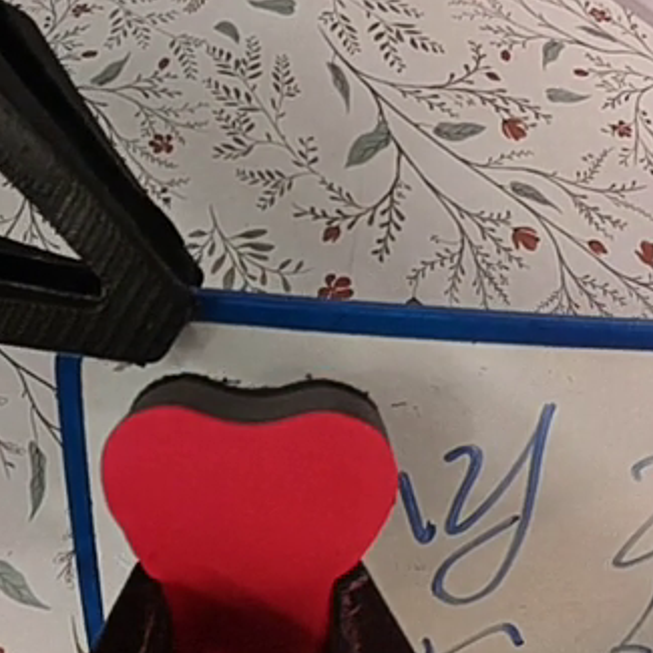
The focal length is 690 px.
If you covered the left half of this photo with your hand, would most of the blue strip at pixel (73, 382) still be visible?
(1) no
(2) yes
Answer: (1)
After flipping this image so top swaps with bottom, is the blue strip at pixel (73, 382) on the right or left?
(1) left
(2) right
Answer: (1)
